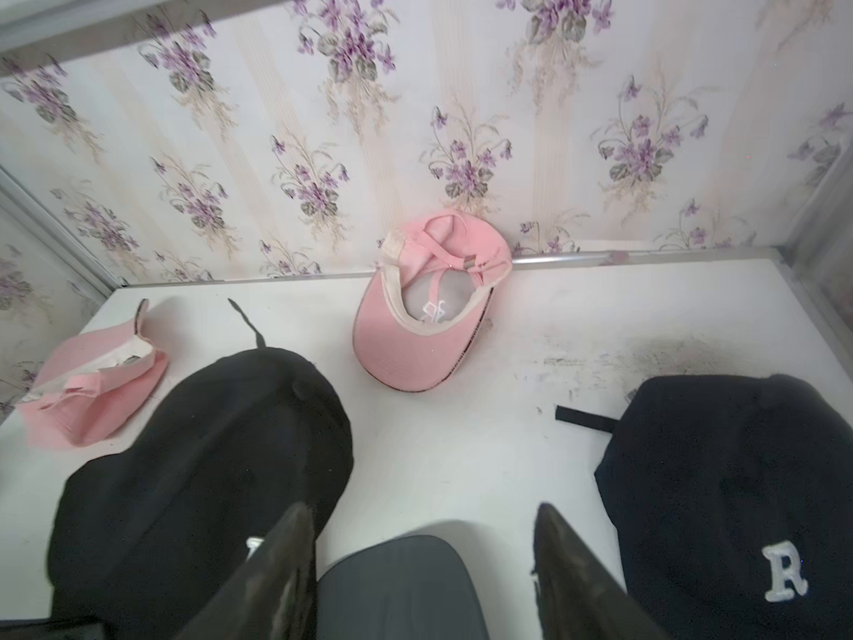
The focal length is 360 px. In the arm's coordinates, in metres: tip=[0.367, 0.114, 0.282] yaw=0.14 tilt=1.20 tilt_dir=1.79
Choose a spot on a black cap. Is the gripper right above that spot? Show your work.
Black cap: pixel (740, 485)
Going straight down, the gripper lands at: (482, 614)
Offset right in the picture ≈ 0.183 m
Offset up in the picture ≈ 0.058 m
Picture right, in the arm's axes = (cos(yaw), sin(yaw)) = (cos(0.14), sin(0.14)) = (0.990, 0.140)
Picture up, in the arm's axes = (-sin(yaw), cos(yaw)) = (-0.140, 0.990)
Move = offset right × picture right + offset up × picture up = 0.183 × (0.990, 0.140) + 0.058 × (-0.140, 0.990) = (0.173, 0.083) m
Target = tip + move = (0.367, 0.114) + (0.173, 0.083) = (0.540, 0.197) m
Length of the move = √(0.173² + 0.083²) = 0.192 m
Lined up (within 0.02 m)? 0.192 ≥ 0.02, so no
